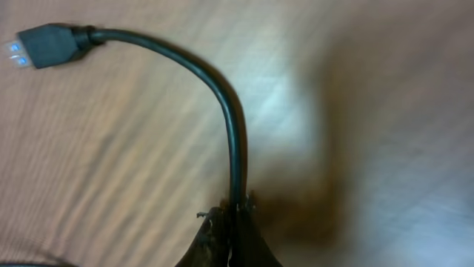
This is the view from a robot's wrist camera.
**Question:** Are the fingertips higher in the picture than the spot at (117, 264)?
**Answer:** Yes

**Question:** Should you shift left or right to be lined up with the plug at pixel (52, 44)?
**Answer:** Left

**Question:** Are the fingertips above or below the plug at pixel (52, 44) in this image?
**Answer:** Below

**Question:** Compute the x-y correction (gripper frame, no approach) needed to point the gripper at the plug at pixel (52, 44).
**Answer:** 0.08 m to the left, then 0.06 m up

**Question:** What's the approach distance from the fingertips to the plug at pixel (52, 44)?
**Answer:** Roughly 0.04 m

